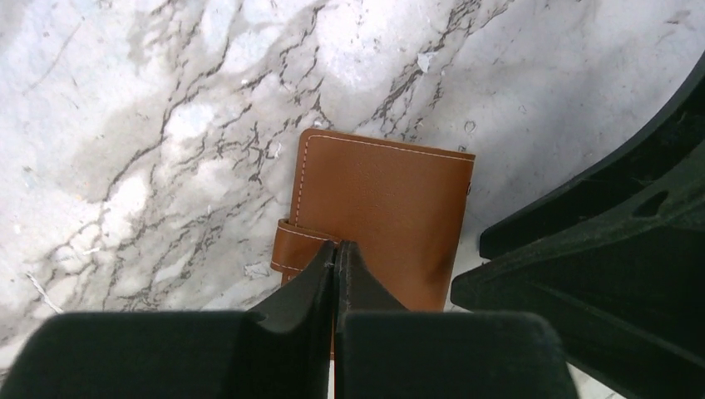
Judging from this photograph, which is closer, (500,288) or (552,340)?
(552,340)

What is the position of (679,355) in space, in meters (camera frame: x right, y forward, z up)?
(0.088, 0.097, -0.041)

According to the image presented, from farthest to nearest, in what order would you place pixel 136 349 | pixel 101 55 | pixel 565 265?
pixel 101 55 → pixel 565 265 → pixel 136 349

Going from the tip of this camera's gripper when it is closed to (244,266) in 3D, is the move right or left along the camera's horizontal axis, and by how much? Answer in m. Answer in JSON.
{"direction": "left", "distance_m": 0.044}

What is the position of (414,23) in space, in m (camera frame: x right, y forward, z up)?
(0.026, 0.160, 0.080)

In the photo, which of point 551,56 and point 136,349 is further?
point 551,56

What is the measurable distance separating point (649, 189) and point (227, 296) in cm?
16.4

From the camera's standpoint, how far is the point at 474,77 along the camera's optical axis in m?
0.17

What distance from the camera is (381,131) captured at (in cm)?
16.6

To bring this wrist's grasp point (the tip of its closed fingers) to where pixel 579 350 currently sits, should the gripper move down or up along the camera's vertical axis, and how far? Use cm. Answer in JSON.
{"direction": "down", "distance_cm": 3.0}

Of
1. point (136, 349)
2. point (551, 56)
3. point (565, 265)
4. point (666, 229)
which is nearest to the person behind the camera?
point (136, 349)

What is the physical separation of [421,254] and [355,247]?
0.140 ft

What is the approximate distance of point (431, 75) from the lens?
165 millimetres

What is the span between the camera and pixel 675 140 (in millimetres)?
125

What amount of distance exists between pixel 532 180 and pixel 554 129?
28 millimetres

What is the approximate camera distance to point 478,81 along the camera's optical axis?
0.17 meters

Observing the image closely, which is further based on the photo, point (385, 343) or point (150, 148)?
point (150, 148)

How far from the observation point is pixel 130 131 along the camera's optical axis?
5.82 inches

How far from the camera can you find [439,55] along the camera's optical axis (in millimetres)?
164

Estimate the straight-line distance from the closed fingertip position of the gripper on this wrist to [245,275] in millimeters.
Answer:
49

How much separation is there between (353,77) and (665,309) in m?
0.14

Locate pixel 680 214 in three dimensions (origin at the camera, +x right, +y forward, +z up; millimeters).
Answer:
(80, 88, -2)

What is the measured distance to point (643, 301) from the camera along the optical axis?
0.347ft

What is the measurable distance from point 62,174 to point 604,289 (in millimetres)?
205

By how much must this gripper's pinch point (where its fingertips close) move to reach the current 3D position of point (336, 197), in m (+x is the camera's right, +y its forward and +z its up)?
(-0.001, 0.009, 0.021)

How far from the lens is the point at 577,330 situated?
12.0cm

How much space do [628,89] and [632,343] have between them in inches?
5.40
